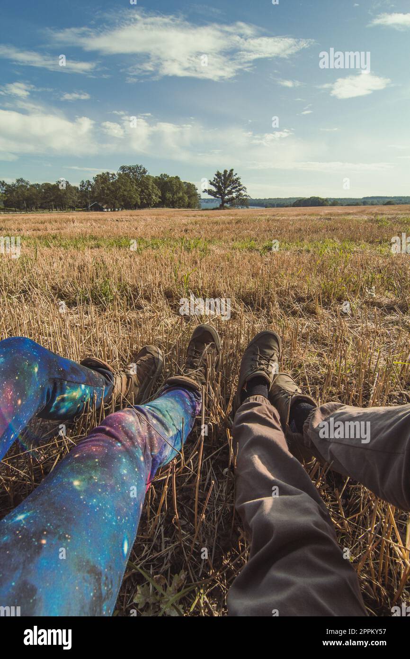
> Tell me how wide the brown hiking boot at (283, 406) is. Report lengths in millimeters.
106 mm
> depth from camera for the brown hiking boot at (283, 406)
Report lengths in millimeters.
1005 mm
